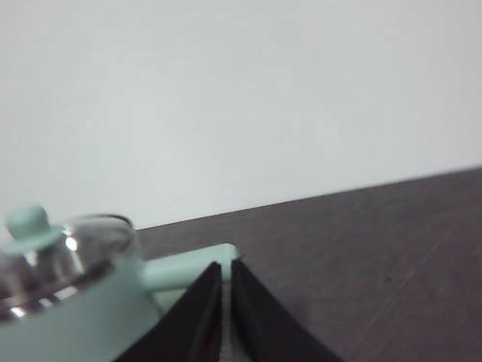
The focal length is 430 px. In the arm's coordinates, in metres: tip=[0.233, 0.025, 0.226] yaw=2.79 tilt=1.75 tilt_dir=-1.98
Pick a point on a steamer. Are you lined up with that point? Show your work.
Steamer: pixel (54, 328)
Where the gripper would land if lowered straight down: below the picture
Offset right in the picture ~ -0.148 m
Offset up in the picture ~ 0.164 m
Picture right, in the arm's axes = (cos(yaw), sin(yaw)) = (cos(2.79), sin(2.79)) = (-0.939, 0.344)
Picture up, in the arm's axes = (-sin(yaw), cos(yaw)) = (-0.344, -0.939)
Move = offset right * picture right + offset up * picture up = -0.148 * (-0.939, 0.344) + 0.164 * (-0.344, -0.939) = (0.083, -0.205) m
Target = tip + move = (0.233, 0.025) + (0.083, -0.205) = (0.316, -0.180) m
Distance to move = sqrt(0.083**2 + (-0.205)**2) = 0.221 m
Lined up (within 0.02 m)? 0.221 >= 0.02, so no
